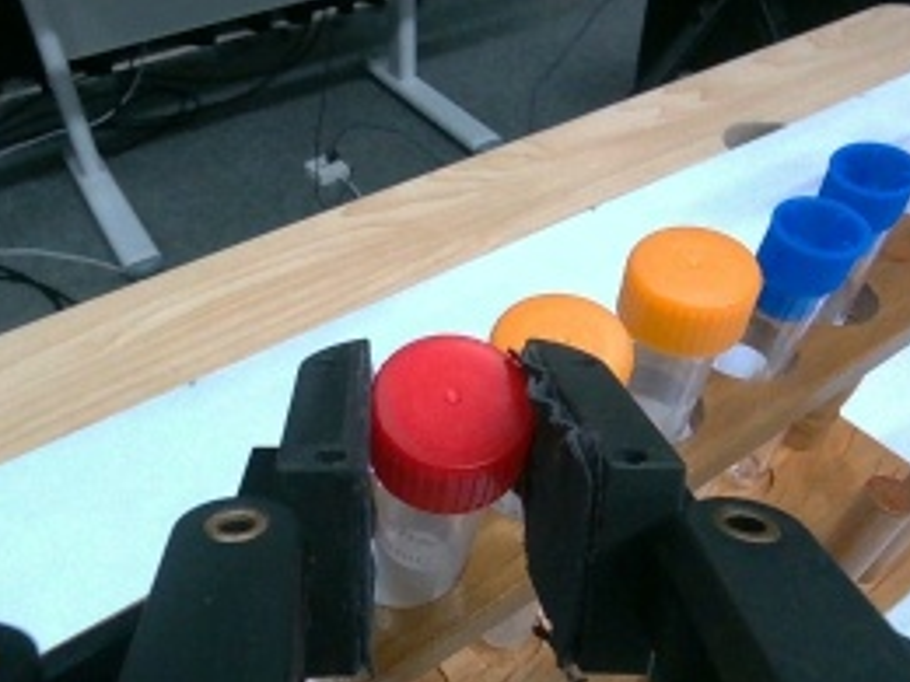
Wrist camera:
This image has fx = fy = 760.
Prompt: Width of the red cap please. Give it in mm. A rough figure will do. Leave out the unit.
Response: 17

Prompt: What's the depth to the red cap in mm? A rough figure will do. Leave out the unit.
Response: 83

